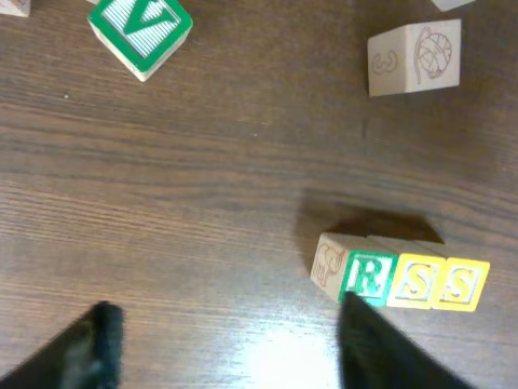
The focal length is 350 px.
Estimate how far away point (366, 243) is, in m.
0.196
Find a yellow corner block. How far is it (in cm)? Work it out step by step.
Position in the image: (417, 286)
Opposite edges: (413, 307), (419, 255)
Size in the image = √((419 − 413)² + (307 − 255)²) = 52 px
True size ≈ 3.0 cm
Distance from the camera = focal length × true size ÷ size in the image = 350 × 3.0 ÷ 52 = 20.2 cm
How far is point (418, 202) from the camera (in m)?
0.215
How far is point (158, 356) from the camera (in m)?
0.201
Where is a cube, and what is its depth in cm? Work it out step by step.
Position in the image: (354, 264)
Opposite edges: (314, 260), (391, 279)
Size in the image = √((391 − 314)² + (279 − 260)²) = 79 px
True size ≈ 4.1 cm
Distance from the camera = focal length × true size ÷ size in the image = 350 × 4.1 ÷ 79 = 18.2 cm
